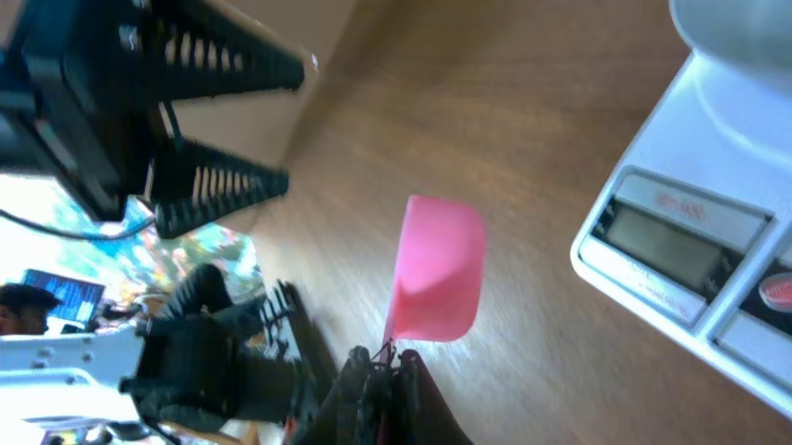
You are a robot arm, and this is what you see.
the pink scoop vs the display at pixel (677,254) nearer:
the pink scoop
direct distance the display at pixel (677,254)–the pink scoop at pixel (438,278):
6in
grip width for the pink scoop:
1in
